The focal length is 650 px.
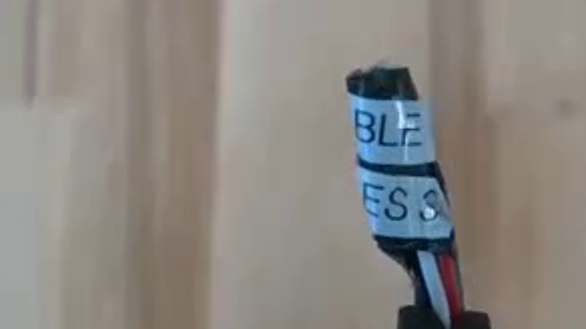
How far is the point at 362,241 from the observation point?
0.201 meters

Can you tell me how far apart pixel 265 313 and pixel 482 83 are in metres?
0.102

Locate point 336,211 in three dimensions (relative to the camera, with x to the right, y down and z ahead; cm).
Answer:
(1.4, 1.5, 20.3)

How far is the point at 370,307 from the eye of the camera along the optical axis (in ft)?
0.644

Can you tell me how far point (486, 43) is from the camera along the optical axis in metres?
0.213

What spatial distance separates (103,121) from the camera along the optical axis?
8.40 inches

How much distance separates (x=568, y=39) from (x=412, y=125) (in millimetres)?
140

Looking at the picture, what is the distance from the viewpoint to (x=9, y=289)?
20.3 cm

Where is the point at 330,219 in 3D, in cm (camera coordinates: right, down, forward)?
(1.2, 1.7, 20.3)

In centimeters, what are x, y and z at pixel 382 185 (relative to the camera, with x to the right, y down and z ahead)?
(1.4, 0.3, 10.0)

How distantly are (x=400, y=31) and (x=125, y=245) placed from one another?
11.0cm

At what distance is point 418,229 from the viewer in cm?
9.9

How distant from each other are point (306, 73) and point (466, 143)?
0.056m

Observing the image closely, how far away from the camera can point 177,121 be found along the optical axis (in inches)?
8.35

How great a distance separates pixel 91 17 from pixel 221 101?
0.161 feet

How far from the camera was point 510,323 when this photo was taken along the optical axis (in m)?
0.192

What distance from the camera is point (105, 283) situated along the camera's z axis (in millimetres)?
202

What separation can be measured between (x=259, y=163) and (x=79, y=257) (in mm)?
61
